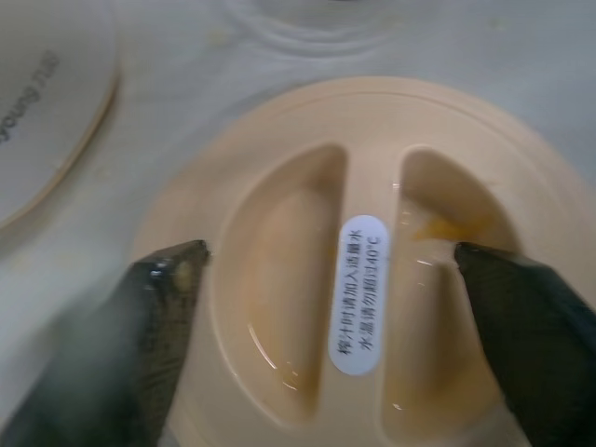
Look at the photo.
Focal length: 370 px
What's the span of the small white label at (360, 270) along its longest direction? 3.9 cm.
